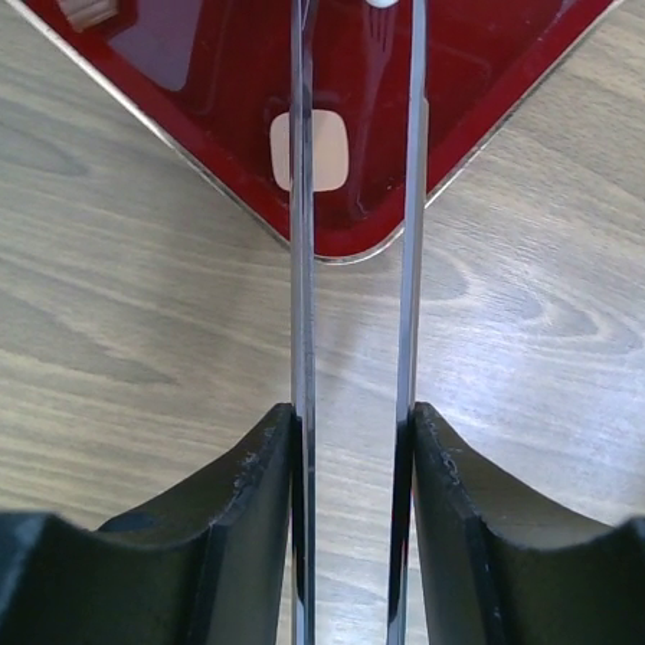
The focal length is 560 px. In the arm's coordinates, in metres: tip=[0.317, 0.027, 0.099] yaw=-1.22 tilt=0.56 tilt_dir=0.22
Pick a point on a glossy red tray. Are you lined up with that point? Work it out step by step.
Glossy red tray: pixel (199, 68)
Spot straight below the gripper: (336, 321)
Offset right in the picture: about -0.047 m
Offset up in the picture: about 0.096 m
Picture right, in the arm's axes = (cos(yaw), sin(yaw)) = (cos(-1.22), sin(-1.22)) = (0.344, -0.939)
Picture up, in the arm's axes = (-sin(yaw), cos(yaw)) = (0.939, 0.344)
Move = offset right * picture right + offset up * picture up = -0.047 * (0.344, -0.939) + 0.096 * (0.939, 0.344) = (0.074, 0.077) m
Target = tip + move = (0.317, 0.027) + (0.074, 0.077) = (0.391, 0.104) m
Length of the move = sqrt(0.074^2 + 0.077^2) = 0.107 m
Lined up (within 0.02 m)? 0.107 >= 0.02, so no
